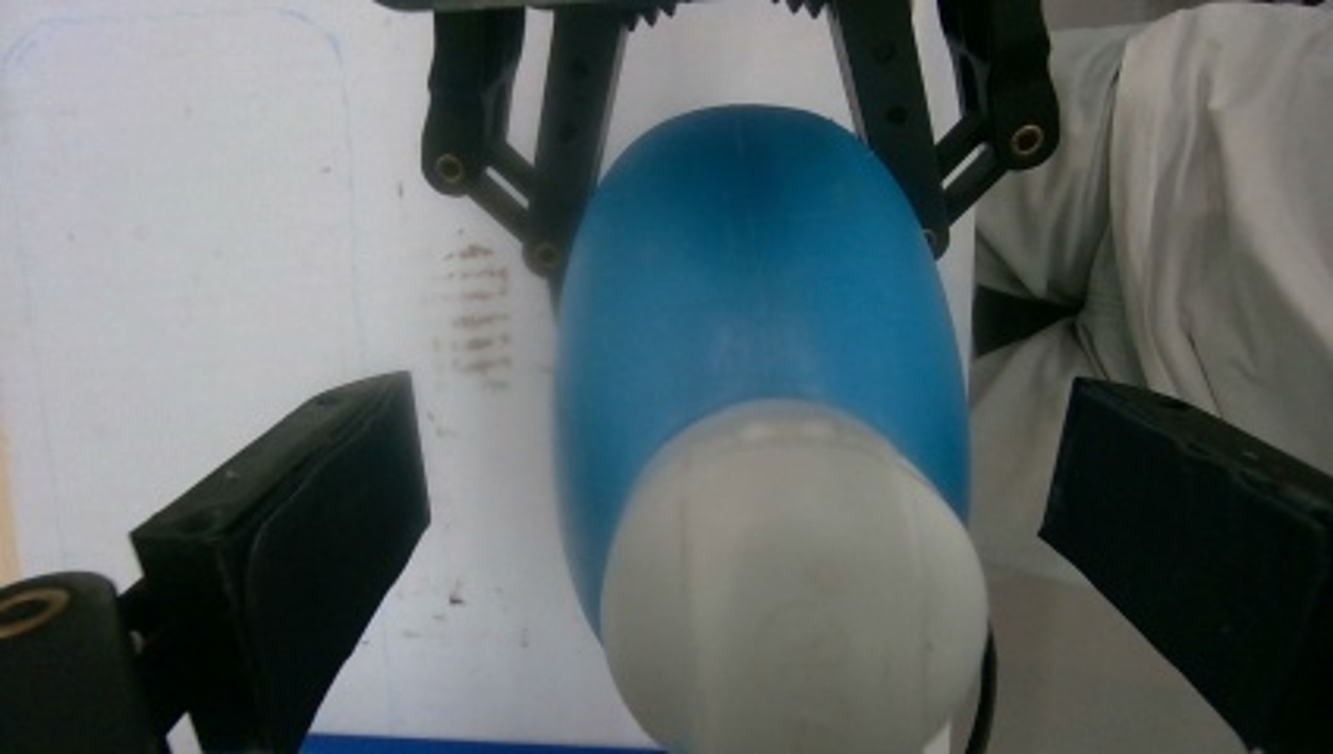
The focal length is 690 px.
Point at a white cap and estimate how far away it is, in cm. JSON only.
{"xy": [793, 592], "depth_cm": 4.7}
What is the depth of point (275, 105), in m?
0.329
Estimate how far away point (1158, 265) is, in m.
0.397
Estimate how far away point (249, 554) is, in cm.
6.9
